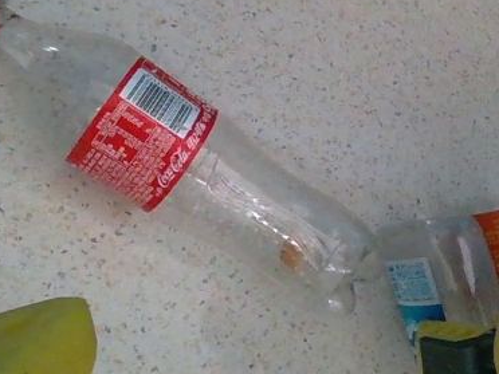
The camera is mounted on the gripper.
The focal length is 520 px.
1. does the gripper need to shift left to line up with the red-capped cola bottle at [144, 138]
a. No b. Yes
b. Yes
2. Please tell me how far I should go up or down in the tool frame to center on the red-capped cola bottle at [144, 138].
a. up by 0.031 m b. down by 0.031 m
b. down by 0.031 m
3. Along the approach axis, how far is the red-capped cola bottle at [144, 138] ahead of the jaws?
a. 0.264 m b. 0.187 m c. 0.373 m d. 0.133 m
d. 0.133 m
